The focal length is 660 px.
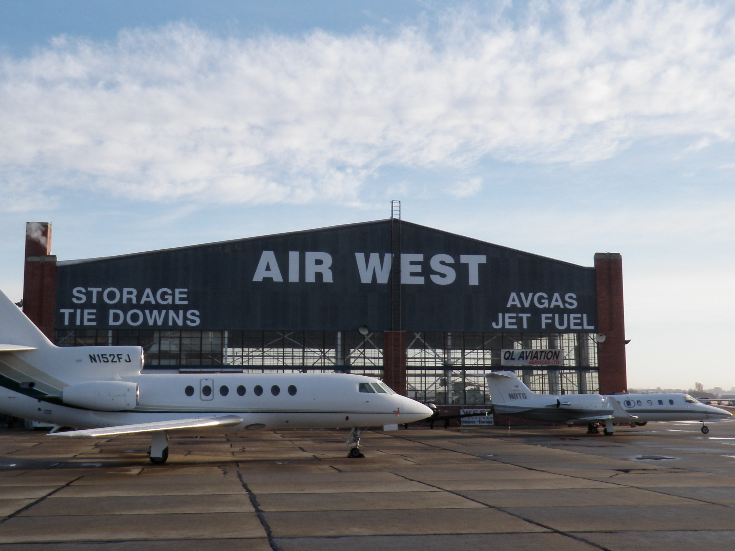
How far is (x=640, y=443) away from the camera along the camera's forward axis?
30407 millimetres

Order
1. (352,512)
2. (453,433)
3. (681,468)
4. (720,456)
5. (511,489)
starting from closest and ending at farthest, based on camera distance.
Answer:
(352,512), (511,489), (681,468), (720,456), (453,433)

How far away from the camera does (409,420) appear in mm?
22966

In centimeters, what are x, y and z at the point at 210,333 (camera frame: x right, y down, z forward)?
(-982, 363, 4098)

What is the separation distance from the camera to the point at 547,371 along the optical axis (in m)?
45.4

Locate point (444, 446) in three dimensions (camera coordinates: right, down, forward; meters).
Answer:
(3.20, 7.10, 27.67)

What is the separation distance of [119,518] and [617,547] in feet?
26.7

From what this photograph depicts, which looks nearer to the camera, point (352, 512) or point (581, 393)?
point (352, 512)

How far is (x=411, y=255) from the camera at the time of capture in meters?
43.0

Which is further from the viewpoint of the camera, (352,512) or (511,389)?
(511,389)

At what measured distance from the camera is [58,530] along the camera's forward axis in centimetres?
1037

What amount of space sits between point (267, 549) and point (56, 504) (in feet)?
19.8

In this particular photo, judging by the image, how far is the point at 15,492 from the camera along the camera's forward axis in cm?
1450

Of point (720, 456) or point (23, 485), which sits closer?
point (23, 485)

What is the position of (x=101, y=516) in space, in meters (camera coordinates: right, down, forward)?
(-4.75, 4.31, 11.69)

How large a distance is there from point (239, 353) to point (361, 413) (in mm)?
20691

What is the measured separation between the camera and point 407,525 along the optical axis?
10.9 meters

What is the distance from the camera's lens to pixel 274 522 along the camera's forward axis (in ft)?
36.5

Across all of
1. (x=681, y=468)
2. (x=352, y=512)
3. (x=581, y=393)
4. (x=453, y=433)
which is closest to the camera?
(x=352, y=512)

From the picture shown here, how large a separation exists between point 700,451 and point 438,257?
20.9 meters

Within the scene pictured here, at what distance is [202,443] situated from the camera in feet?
96.4

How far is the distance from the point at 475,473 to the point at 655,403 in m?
23.3

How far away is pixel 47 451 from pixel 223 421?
8.95 meters
